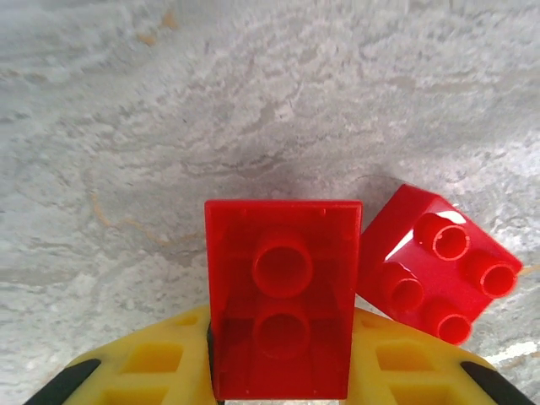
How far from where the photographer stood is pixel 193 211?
96 mm

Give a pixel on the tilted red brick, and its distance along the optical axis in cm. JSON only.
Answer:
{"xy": [434, 261], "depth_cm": 8.3}

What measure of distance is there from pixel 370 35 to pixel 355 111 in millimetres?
20

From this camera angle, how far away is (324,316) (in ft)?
0.213

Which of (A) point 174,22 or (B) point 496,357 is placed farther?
(B) point 496,357

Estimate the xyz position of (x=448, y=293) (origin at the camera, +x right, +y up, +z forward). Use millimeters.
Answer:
(45, -23, 85)

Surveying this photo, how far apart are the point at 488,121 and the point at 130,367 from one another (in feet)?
0.357

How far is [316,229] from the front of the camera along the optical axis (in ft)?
0.210

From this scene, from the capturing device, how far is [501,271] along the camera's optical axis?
0.081 meters

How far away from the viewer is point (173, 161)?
3.65 inches

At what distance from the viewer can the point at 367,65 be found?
9.0cm

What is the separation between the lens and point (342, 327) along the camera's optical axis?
2.55 inches

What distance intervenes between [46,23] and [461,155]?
0.389 ft

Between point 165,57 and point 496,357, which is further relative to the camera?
point 496,357

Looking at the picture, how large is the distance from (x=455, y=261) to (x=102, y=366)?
0.271 feet

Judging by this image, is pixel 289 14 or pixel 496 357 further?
pixel 496 357

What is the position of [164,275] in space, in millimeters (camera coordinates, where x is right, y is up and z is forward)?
(-33, -22, 99)

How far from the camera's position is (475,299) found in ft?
0.280
